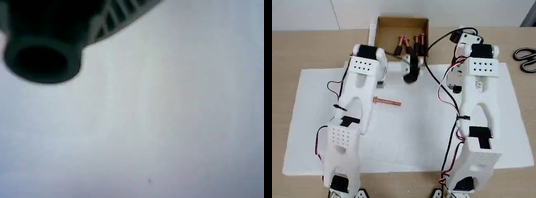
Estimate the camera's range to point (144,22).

Approx. 19.2 centimeters

